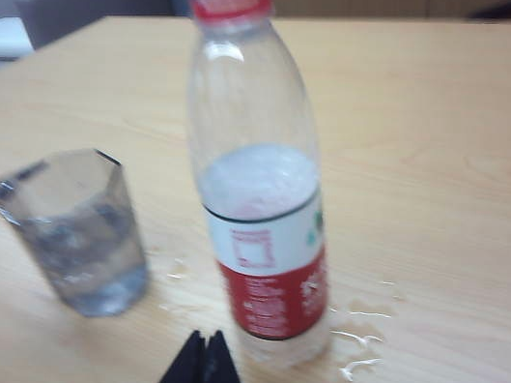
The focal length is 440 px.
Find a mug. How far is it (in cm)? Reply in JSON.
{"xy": [75, 234], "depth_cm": 28.0}
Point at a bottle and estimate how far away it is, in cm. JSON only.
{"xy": [260, 198], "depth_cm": 19.8}
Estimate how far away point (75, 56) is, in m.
0.86
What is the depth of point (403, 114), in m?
0.52
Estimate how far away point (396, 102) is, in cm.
54.9
